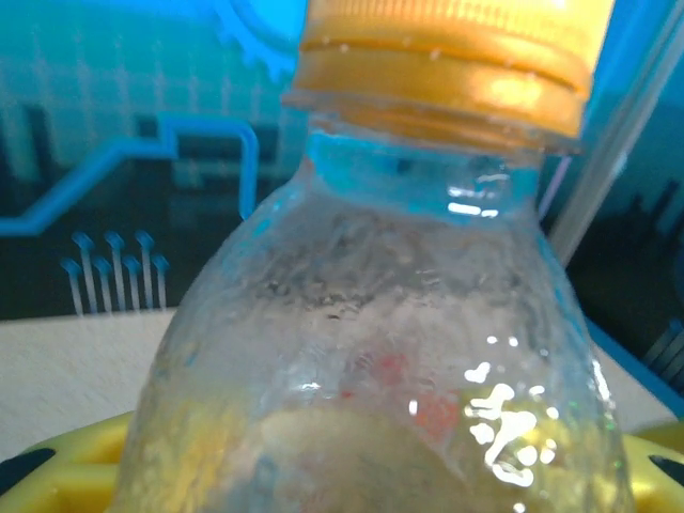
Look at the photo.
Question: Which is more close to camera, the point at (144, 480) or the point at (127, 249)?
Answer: point at (144, 480)

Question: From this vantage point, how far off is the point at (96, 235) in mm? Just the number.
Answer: 541

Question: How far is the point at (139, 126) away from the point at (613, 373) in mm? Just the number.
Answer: 816

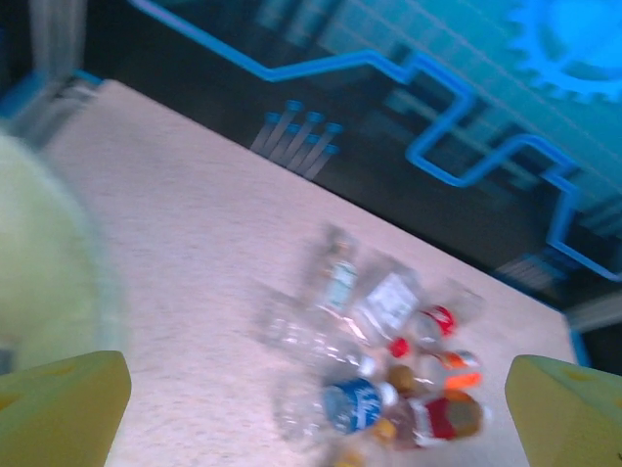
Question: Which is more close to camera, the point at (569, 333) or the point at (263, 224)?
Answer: point at (263, 224)

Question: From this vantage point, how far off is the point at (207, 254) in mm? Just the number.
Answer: 535

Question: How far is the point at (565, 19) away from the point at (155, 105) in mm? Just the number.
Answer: 589

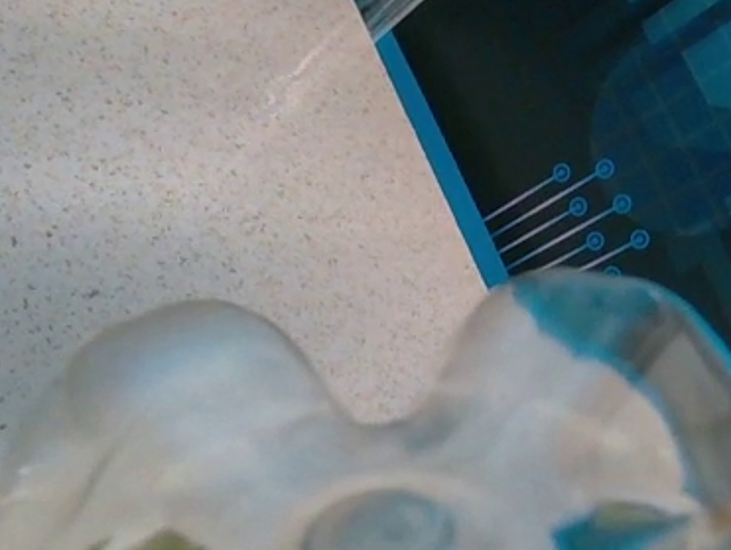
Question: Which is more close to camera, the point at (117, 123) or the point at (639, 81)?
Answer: point at (117, 123)

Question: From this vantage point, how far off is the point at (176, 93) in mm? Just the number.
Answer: 543

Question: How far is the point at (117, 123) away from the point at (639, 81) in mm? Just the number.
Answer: 445

